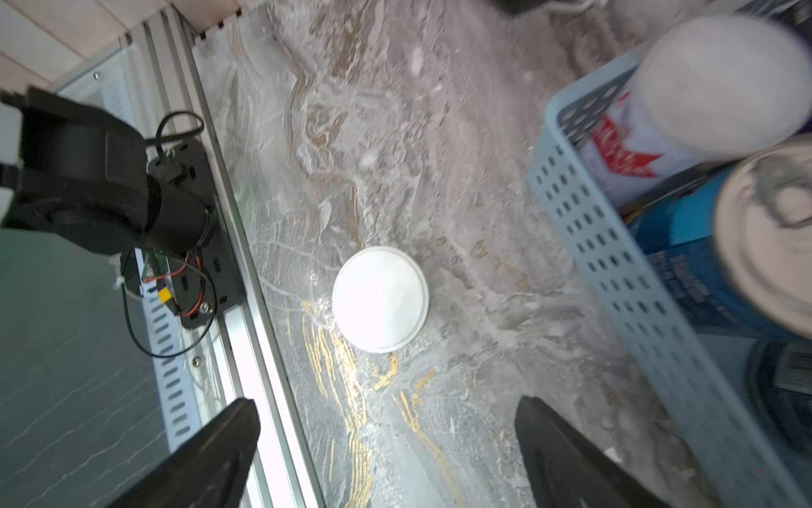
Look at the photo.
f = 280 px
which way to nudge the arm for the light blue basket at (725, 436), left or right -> right
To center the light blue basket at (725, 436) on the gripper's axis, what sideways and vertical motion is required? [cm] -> right: 18.2; down: 6.6
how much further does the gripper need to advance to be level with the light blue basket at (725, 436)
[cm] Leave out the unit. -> 3.5
